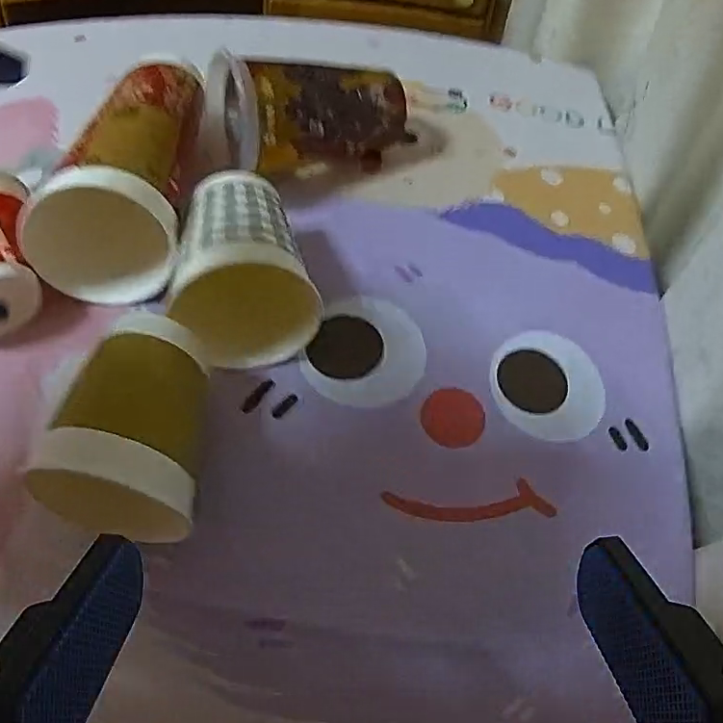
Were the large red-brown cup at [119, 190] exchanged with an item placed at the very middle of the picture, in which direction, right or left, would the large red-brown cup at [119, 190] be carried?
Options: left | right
right
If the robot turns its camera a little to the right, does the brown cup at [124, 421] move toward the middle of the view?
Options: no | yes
no
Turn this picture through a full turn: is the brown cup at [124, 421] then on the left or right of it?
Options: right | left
left
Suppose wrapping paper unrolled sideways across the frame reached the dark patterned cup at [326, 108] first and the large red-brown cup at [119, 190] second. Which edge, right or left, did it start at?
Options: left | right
right
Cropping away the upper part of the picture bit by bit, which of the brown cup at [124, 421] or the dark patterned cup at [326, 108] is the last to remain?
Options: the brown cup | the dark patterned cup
the brown cup
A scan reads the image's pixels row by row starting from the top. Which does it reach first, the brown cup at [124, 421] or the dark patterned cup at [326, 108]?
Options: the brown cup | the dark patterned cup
the dark patterned cup
